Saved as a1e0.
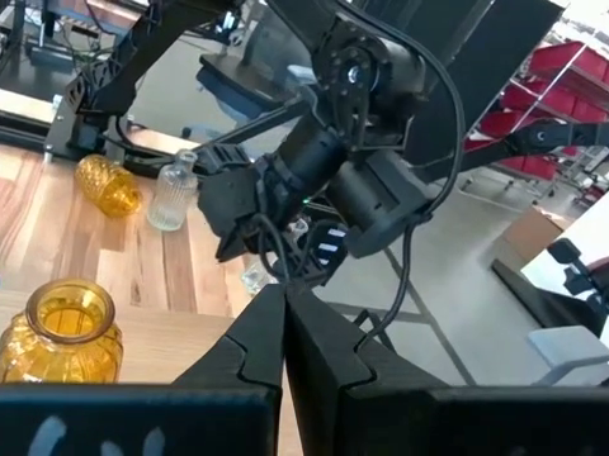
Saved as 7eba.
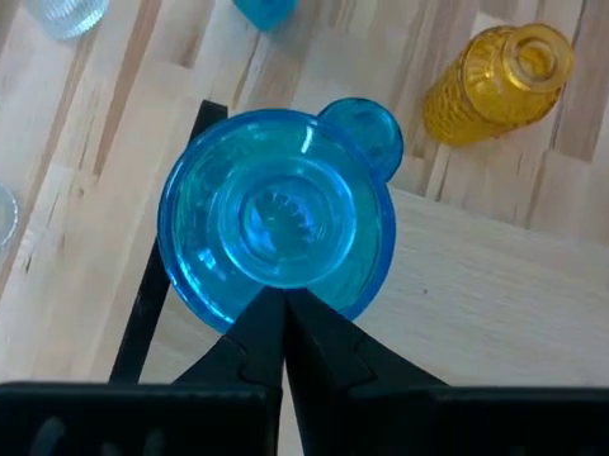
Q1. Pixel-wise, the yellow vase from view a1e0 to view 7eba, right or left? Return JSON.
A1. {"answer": "right"}

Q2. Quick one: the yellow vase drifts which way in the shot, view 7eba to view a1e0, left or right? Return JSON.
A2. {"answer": "left"}

